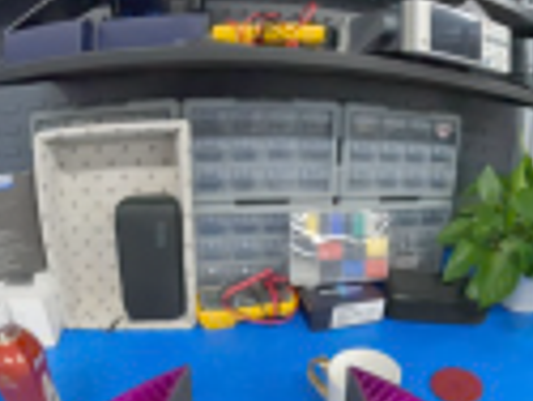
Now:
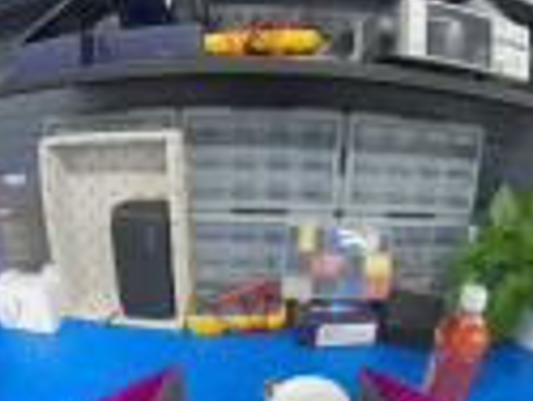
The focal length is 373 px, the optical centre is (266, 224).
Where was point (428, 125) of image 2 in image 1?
[413, 114]
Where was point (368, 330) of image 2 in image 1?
[377, 307]
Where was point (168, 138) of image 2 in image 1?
[180, 128]
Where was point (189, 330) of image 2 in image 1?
[201, 327]
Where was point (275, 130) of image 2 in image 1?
[276, 121]
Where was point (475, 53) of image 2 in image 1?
[470, 49]
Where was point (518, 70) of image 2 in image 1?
[501, 64]
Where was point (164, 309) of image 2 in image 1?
[172, 308]
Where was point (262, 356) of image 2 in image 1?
[282, 343]
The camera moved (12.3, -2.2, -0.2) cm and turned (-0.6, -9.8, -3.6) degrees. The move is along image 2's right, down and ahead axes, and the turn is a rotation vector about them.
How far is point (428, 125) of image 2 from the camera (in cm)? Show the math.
Same point in image 1: (413, 114)
Lens distortion: too large to triangulate
Depth by eye ≈ 61.9 cm
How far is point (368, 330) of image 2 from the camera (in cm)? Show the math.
Same point in image 1: (377, 307)
Lens distortion: too large to triangulate
Depth by eye ≈ 60.4 cm
